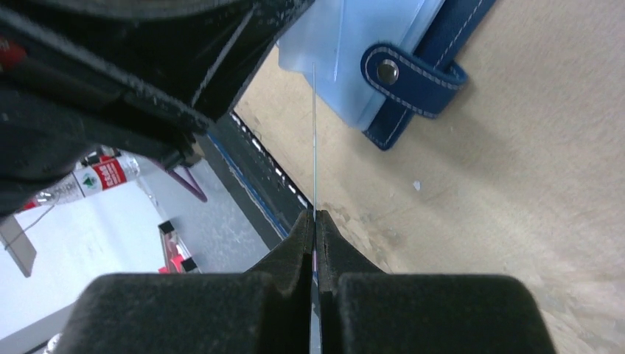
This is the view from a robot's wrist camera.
Between pixel x=88, y=125 and pixel x=152, y=154, the object deeper in the scene is pixel x=152, y=154.
Given pixel x=105, y=198 and pixel x=71, y=100, the farther one from the lens is pixel x=105, y=198.
Seen from the camera, pixel x=281, y=295 lies at a depth of four centimetres.
From the viewpoint of this photo, pixel x=361, y=144 is twenty centimetres away.
The direct distance between pixel x=152, y=154 and pixel x=71, y=100 works out to four centimetres.
The camera's distance to pixel x=466, y=35 comes out to thirteen centimetres.
The actual distance between pixel x=466, y=35 and pixel x=361, y=144 is close to nine centimetres.
